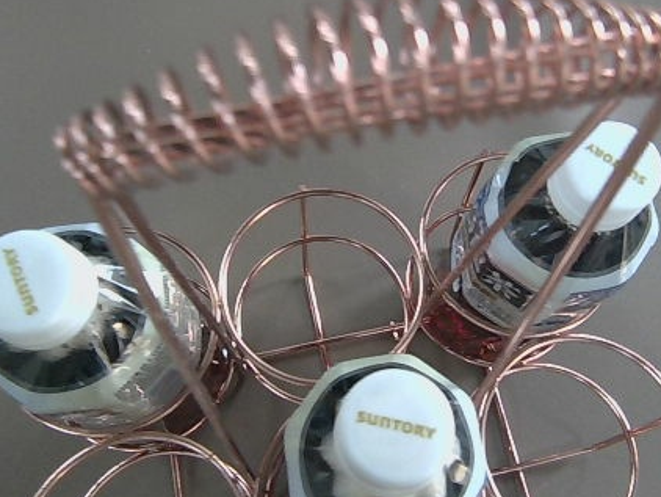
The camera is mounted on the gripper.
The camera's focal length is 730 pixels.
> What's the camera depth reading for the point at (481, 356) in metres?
0.369 meters
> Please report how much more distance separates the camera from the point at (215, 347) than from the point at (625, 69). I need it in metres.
0.209 meters
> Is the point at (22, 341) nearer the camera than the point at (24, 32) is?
yes
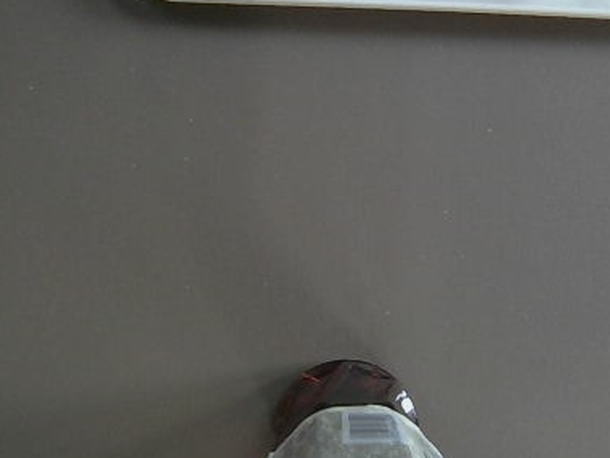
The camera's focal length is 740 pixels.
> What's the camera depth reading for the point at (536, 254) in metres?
0.350 meters
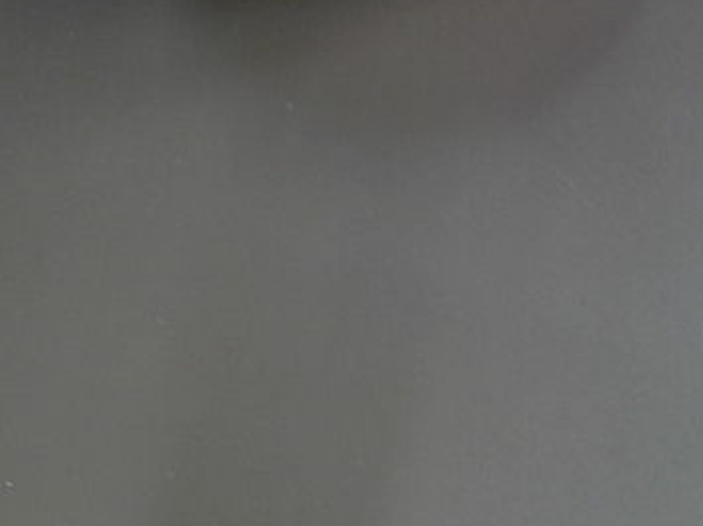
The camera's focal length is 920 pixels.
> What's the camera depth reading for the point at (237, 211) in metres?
0.331 meters
